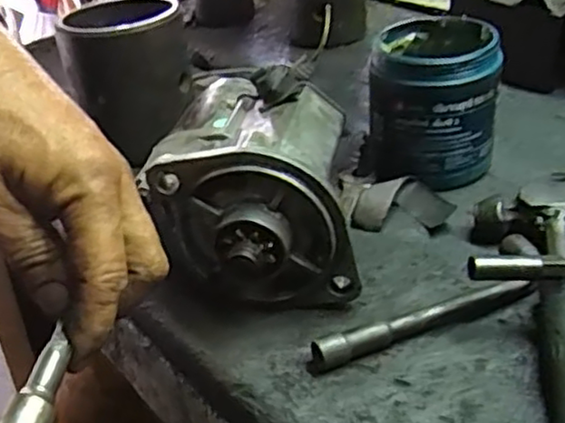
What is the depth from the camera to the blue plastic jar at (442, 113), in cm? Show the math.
Edge pixels: (435, 16), (435, 191)
Physical size across the view ≈ 13.2 cm
Size in the image = 191 − 16 = 175 px
Focal length ≈ 680 px
Depth = focal length × physical size / size in the image = 680 × 13.2 / 175 = 51.3 cm
